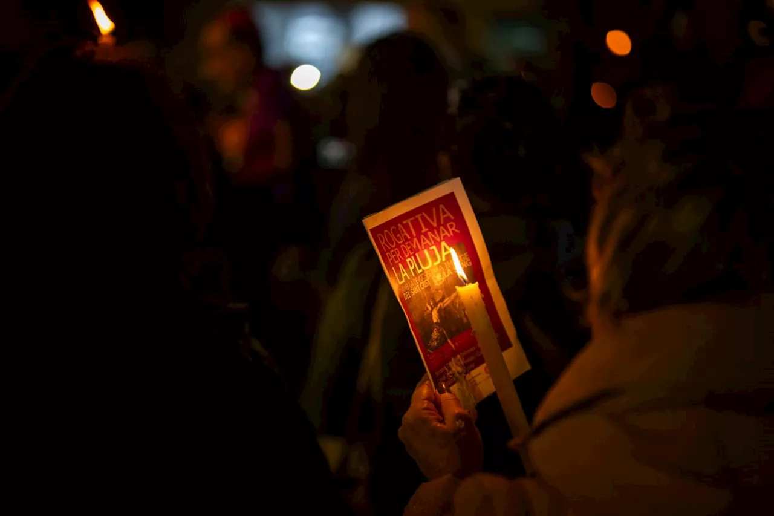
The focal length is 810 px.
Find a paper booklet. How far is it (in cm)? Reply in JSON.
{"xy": [436, 282], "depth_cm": 77.3}
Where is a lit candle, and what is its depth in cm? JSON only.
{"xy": [491, 352], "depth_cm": 72.1}
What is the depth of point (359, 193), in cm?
80.6
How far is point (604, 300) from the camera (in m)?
0.822
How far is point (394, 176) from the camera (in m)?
0.822
